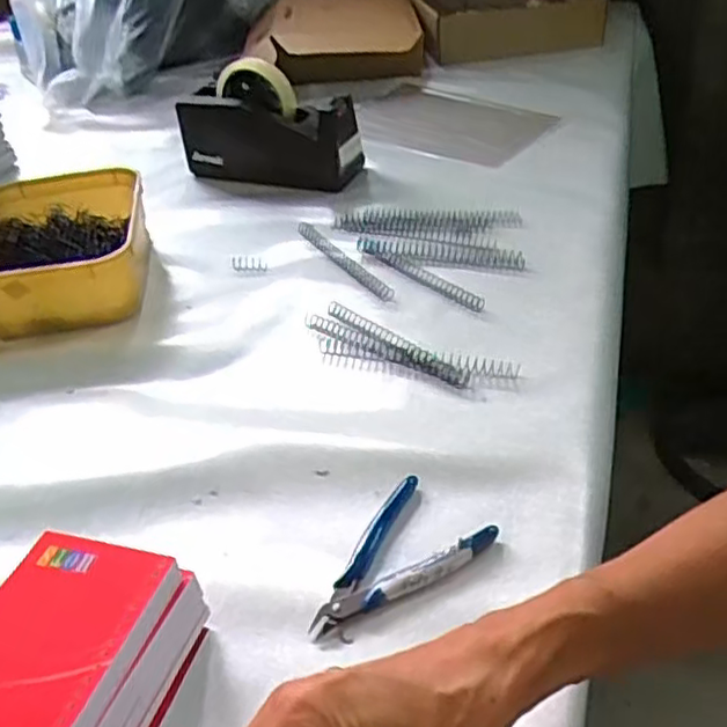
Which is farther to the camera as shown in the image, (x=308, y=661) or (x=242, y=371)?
(x=242, y=371)

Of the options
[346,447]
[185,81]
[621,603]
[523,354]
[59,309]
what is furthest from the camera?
[185,81]

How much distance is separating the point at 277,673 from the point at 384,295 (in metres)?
0.36

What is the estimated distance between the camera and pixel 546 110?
3.322 feet

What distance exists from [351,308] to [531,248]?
193 mm

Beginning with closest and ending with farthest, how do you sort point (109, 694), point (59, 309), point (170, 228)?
point (109, 694)
point (59, 309)
point (170, 228)

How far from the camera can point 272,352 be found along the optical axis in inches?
24.78

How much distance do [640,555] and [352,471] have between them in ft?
0.74

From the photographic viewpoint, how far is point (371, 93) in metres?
1.15

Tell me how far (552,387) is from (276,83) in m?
0.53

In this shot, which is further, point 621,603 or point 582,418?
point 582,418

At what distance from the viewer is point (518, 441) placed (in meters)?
0.51

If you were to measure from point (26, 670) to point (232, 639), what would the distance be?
0.364 ft

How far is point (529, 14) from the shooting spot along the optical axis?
4.239ft

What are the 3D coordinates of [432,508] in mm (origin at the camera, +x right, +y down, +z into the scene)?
(43, 91, 473)

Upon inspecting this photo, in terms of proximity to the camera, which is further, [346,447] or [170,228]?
[170,228]

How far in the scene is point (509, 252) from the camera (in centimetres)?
71.6

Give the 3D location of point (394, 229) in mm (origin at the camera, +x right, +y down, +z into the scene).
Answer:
(31, -136, 769)

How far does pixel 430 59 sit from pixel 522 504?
0.97 metres

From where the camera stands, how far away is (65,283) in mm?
650

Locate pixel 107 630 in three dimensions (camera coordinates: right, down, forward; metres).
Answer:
(-0.119, 0.124, 0.351)

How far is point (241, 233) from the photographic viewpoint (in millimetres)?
820

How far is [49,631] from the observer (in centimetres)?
35.2
